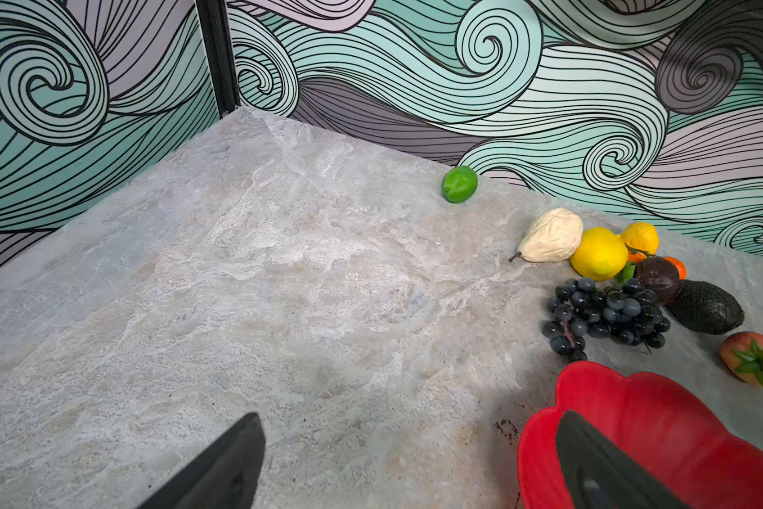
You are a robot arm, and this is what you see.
1. From which side of the photo should a sideways-moving cover start so that the mangosteen stays visible longer than the lime, right or left?
left
2. If the gripper moved left, as seen from its wrist camera, would that carry it toward the lemon?
no
3. If the camera image is displayed rotated a half-turn, which side, right or left, would the lime be on relative to the lemon?
right
4. If air were blown at the pear from the photo's middle outward, which way would the pear be pushed, left or right?
right
